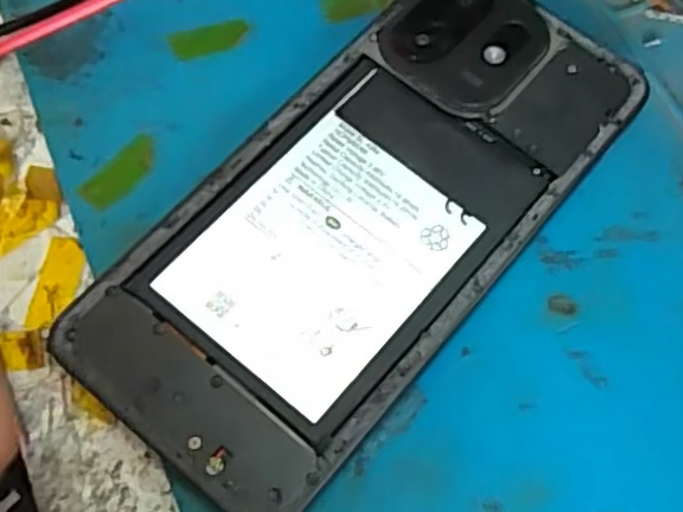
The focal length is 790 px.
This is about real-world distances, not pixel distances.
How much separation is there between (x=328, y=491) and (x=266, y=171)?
8.3 centimetres

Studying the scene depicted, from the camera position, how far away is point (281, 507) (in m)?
0.17

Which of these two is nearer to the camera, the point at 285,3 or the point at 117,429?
the point at 117,429

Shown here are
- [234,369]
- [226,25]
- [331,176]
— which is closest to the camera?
[234,369]

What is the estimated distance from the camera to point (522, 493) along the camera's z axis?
0.18 meters

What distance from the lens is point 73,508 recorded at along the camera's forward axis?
7.22 inches

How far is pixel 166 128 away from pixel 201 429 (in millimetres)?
88

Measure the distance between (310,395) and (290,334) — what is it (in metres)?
0.02

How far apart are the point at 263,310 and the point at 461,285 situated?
0.161ft

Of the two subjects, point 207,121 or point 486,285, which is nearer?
point 486,285

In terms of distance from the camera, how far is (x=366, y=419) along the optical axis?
0.18 metres

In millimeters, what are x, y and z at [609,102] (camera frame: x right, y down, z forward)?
(75, -43, 218)

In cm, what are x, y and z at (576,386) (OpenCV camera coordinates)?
(5.9, 3.3, 19.3)

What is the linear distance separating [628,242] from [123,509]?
144 millimetres

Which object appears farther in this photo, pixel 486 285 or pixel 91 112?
pixel 91 112

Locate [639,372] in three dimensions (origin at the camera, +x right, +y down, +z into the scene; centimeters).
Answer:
(7.5, 3.0, 19.5)

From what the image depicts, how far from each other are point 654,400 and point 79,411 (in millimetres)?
141

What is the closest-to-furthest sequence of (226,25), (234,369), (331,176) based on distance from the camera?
(234,369)
(331,176)
(226,25)

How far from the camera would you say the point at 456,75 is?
0.22 metres

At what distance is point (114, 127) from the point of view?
225 millimetres

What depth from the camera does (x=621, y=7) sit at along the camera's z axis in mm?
241

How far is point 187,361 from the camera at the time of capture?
189 mm

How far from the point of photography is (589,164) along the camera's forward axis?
0.690ft
